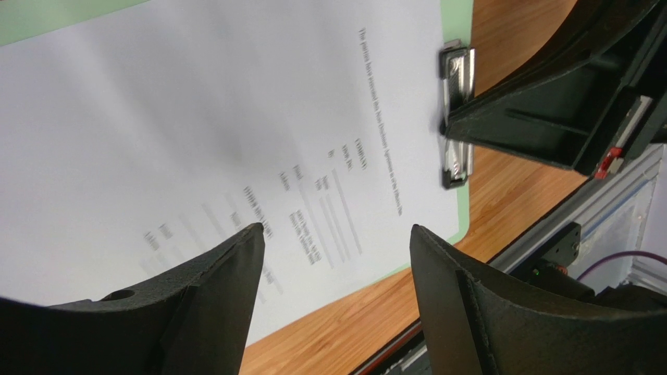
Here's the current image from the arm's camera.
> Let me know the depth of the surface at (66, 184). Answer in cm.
The z-distance from the camera to the surface at (66, 184) is 16.1 centimetres.
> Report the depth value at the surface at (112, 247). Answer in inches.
The estimated depth of the surface at (112, 247) from the camera is 7.2 inches.
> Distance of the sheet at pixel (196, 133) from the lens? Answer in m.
Seen from the camera, the sheet at pixel (196, 133) lies at a depth of 0.180 metres.
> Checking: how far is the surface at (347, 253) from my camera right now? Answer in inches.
The distance from the camera to the surface at (347, 253) is 10.6 inches.
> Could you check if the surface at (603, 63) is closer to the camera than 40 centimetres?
yes
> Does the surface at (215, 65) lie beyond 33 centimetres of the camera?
no
